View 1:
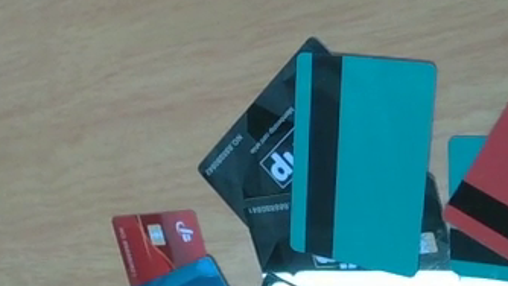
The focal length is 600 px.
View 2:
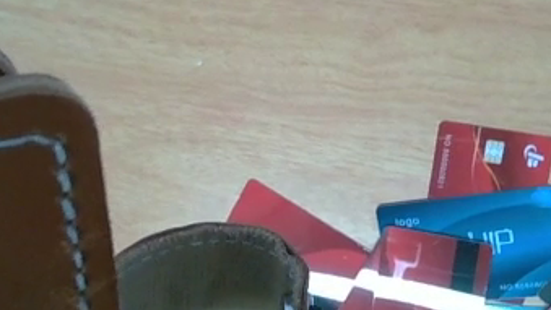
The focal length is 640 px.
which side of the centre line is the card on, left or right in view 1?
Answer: right
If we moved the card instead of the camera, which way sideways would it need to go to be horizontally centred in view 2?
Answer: left
